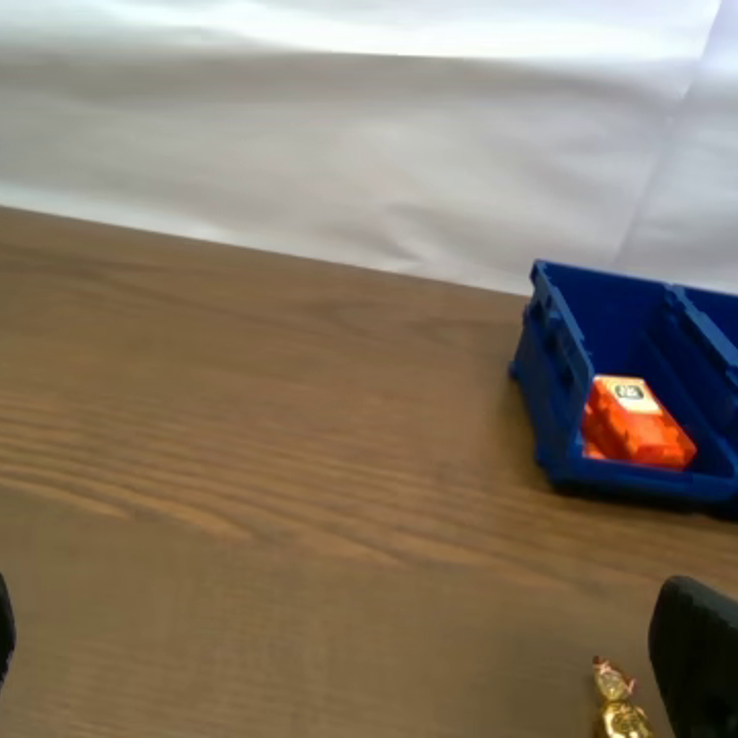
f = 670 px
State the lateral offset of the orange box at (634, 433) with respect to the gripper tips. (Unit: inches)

Around 6.3 inches right.

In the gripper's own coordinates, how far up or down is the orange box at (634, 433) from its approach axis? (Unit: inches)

Move the gripper 4.8 inches down.

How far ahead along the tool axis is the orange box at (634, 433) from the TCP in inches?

Looks like 10.0 inches.

